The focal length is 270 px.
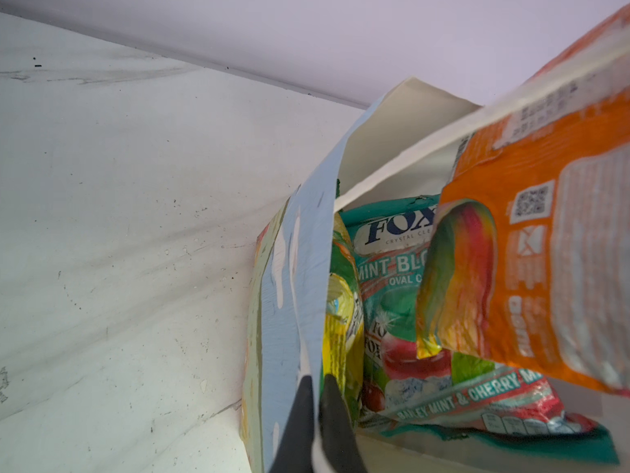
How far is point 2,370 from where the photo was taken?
0.248m

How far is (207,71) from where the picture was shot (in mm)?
427

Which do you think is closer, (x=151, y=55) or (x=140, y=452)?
(x=140, y=452)

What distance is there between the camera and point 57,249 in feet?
0.955

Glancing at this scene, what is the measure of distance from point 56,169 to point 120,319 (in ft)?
0.589

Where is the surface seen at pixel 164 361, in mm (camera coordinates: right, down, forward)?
(-157, 122, 289)

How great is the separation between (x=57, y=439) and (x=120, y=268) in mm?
147

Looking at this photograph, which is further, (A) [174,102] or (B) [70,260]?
(A) [174,102]

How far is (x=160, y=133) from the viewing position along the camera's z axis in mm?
372

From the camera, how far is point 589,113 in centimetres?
7.8

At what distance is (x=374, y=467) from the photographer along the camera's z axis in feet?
0.616

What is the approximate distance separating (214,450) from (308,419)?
0.276 metres

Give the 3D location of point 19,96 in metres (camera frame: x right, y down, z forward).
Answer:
(-0.348, -0.154, 0.328)

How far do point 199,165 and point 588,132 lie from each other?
1.262ft

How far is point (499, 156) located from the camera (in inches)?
4.05

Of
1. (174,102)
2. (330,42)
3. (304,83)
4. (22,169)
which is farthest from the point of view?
(304,83)

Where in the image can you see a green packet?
[341,308]

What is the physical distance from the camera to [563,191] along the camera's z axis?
0.081 metres
